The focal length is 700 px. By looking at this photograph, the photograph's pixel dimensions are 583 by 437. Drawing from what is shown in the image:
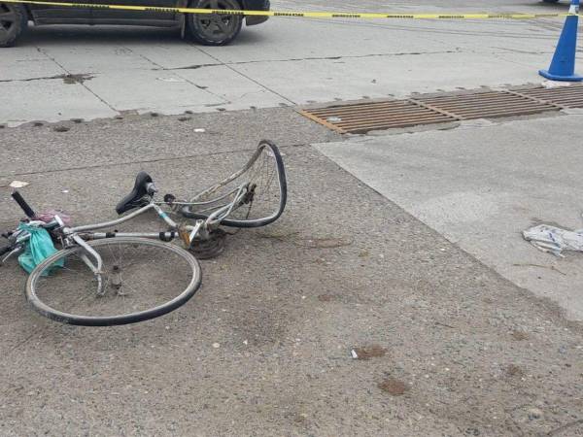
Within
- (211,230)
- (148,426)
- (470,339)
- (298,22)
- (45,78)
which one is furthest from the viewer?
(298,22)

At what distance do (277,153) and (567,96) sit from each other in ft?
19.2

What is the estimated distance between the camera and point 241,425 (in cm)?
303

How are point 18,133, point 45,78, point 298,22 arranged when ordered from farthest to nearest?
point 298,22, point 45,78, point 18,133

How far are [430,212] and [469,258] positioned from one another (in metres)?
0.76

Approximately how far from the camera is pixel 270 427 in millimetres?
3021

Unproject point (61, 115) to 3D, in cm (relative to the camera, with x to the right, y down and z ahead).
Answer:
(-235, -106, 713)

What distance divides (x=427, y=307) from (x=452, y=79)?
20.7 ft

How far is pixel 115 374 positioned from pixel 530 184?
4.03m

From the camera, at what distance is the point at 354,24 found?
13.5 m

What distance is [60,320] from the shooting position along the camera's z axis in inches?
137

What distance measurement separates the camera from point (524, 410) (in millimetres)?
3215

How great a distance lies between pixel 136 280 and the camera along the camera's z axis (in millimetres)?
4074

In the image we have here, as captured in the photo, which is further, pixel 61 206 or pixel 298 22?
pixel 298 22

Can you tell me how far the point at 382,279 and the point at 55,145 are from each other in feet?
11.6

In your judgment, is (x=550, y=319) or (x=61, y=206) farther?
(x=61, y=206)

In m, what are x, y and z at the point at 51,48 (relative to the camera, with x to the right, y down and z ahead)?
(-3.40, -2.42, 9.87)

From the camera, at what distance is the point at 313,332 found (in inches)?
146

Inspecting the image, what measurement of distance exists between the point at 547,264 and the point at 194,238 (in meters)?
2.31

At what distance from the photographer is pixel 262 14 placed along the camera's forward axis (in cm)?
1030

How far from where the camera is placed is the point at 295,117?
747cm

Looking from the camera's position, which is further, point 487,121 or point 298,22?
point 298,22

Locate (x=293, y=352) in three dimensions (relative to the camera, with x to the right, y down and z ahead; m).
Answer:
(0.01, 0.69, 3.54)
